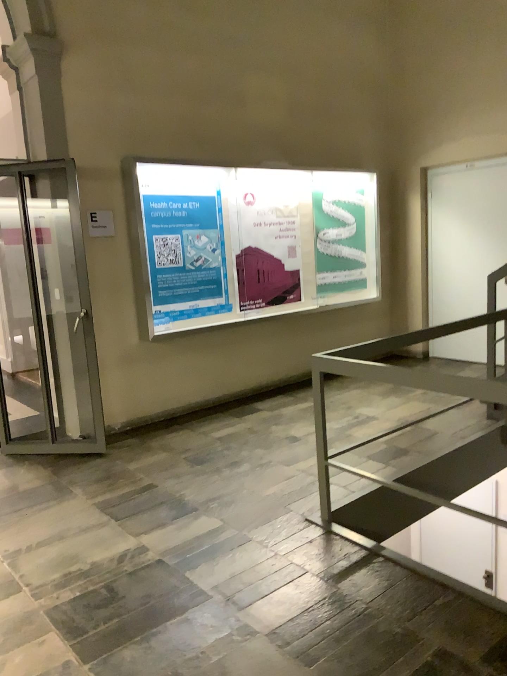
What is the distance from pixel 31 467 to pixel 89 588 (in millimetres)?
1697

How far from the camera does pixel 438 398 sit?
15.2 feet

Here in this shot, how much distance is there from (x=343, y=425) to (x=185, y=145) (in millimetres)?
2727

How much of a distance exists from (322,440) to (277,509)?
537 mm

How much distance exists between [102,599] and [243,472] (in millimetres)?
1407

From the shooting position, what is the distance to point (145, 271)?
4.62 metres

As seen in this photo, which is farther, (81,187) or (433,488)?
(81,187)

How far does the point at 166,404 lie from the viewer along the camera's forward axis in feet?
16.4

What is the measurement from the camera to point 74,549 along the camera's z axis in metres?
2.81

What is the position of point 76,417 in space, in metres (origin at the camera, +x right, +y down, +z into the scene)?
(-1.42, 0.70, 4.53)

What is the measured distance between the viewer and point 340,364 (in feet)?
8.97

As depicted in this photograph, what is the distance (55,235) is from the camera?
4.19 meters

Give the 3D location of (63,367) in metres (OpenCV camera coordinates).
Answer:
(-1.50, 0.29, 4.47)

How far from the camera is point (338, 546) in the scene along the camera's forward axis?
2.72 metres

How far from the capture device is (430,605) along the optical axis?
7.32 feet

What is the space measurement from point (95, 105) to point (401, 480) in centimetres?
357

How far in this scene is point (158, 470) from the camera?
3777 millimetres

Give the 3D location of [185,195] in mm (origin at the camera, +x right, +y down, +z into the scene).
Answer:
(-587, -1174, 4883)

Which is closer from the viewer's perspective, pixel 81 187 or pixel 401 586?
pixel 401 586

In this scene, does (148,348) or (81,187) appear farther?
(148,348)

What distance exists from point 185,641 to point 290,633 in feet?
1.31

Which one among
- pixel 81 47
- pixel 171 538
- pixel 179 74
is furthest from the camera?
pixel 179 74

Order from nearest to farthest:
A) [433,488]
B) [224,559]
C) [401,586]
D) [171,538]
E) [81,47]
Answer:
[401,586] < [224,559] < [171,538] < [433,488] < [81,47]
